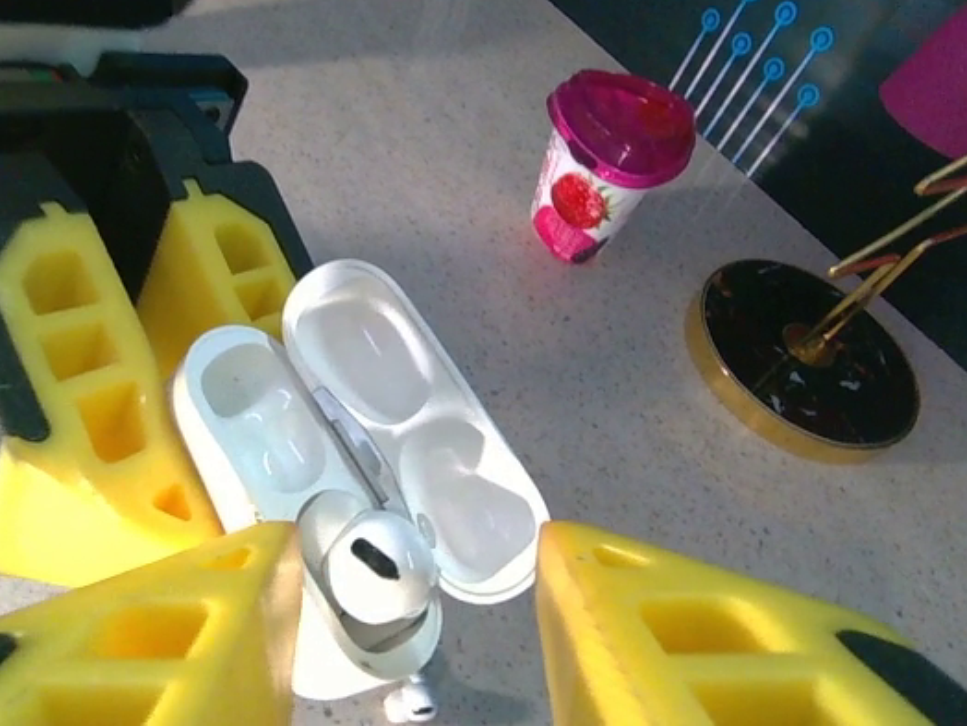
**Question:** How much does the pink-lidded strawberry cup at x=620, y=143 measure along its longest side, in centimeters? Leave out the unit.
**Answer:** 12.1

